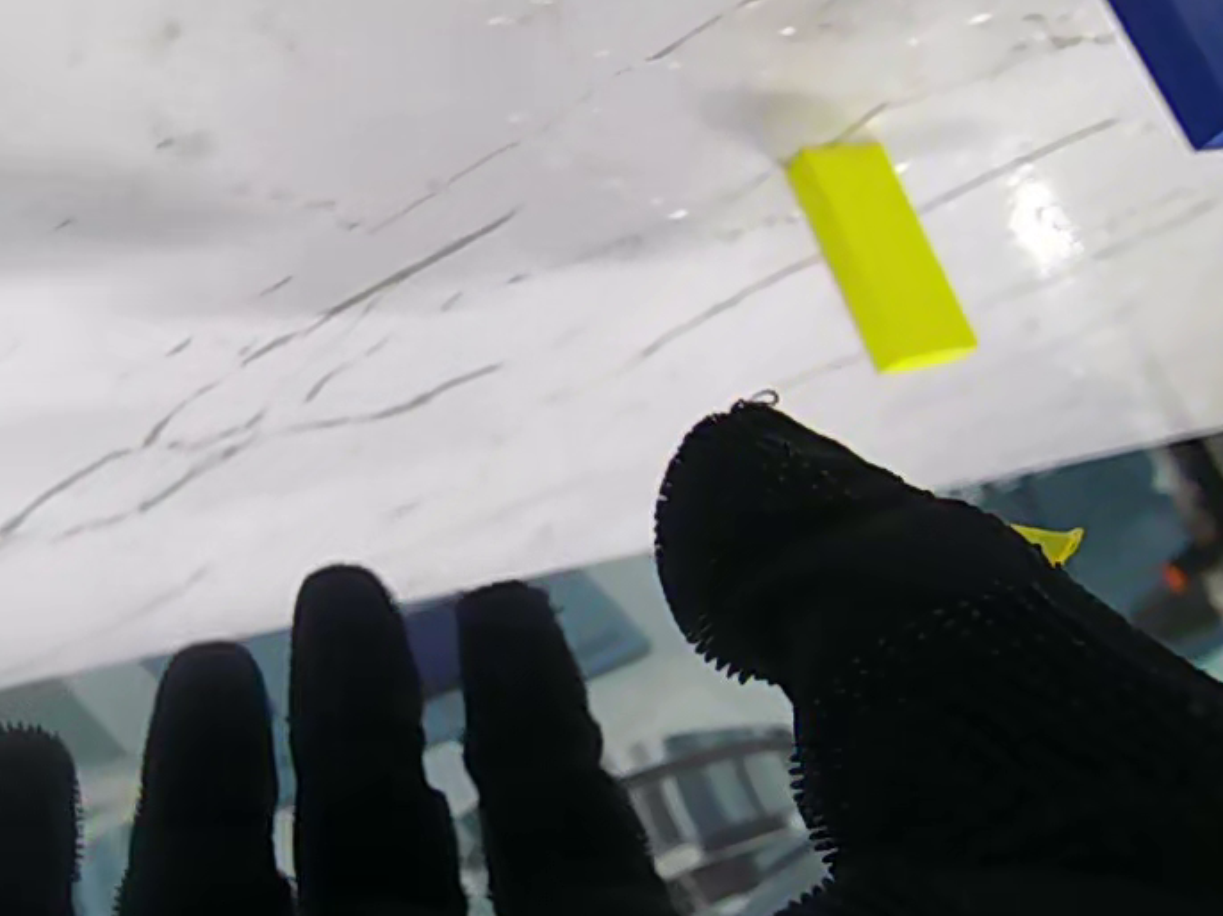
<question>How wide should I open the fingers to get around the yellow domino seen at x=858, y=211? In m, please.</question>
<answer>approx. 0.018 m</answer>
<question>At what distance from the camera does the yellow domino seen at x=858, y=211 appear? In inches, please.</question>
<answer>approx. 6.7 in</answer>
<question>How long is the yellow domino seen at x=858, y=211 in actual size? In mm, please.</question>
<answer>approx. 42 mm</answer>
